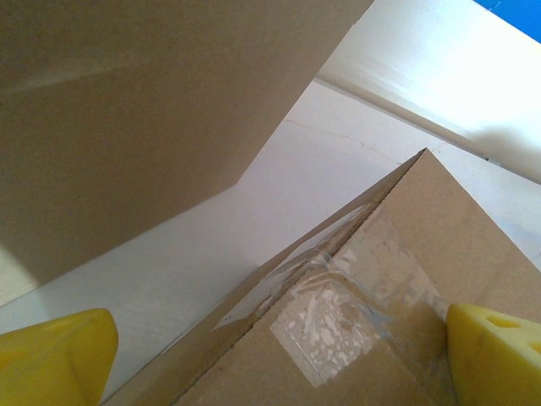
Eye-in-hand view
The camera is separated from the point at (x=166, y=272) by 22.3 cm.
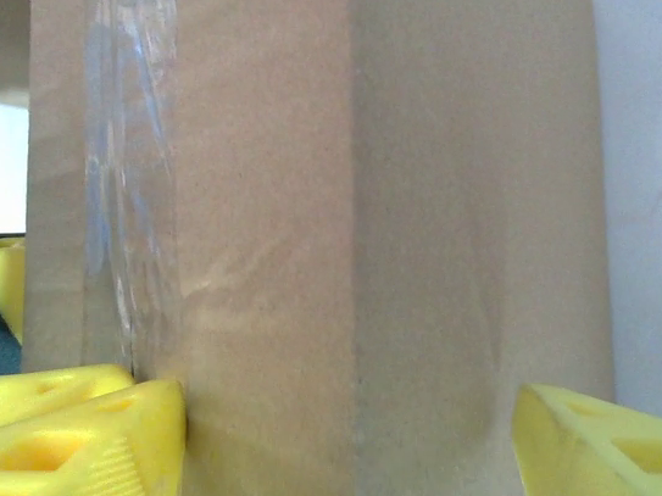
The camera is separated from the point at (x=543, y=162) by 13.5 cm.
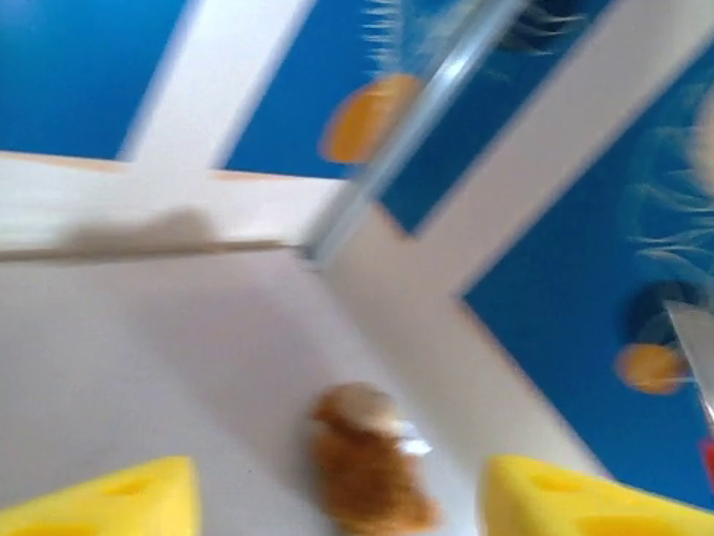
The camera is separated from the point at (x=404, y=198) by 88.5 cm.
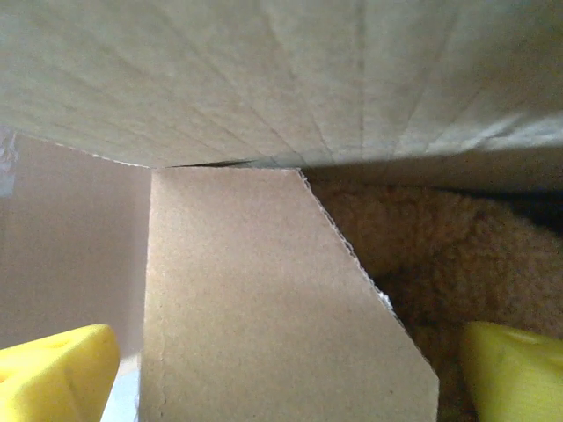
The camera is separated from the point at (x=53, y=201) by 20.3 cm.
